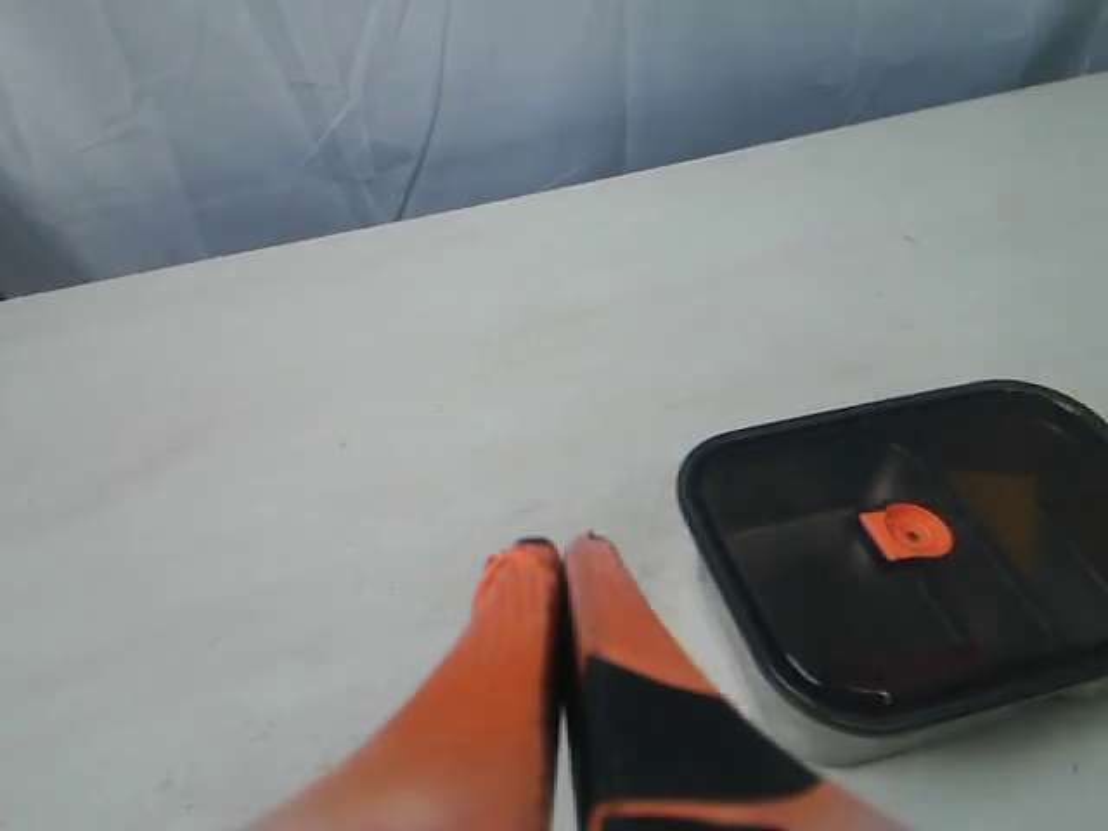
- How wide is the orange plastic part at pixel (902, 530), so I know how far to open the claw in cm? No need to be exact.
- 4 cm
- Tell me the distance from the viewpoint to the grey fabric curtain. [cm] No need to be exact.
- 67 cm
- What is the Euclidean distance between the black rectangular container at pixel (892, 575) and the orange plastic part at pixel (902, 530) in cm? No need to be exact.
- 5 cm
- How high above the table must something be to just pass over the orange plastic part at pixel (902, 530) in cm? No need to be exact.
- 7 cm
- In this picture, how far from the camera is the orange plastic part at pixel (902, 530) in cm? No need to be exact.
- 37 cm
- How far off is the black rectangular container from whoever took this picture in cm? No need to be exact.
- 42 cm
